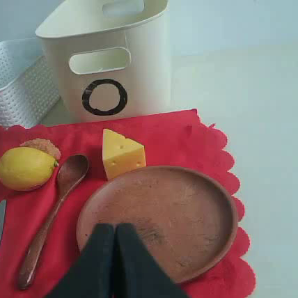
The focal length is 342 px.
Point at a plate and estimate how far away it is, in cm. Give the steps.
Pixel: (170, 217)
Edge pixels: (92, 195), (231, 243)
Size in pixels = √((231 − 92)² + (243 − 195)²) = 147 px
Real size ≈ 14.7 cm
Depth = focal length × real size / size in pixels = 342 × 14.7 / 147 = 34.2 cm
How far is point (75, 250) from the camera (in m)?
0.331
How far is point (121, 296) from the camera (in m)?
0.089
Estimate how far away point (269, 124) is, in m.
0.435
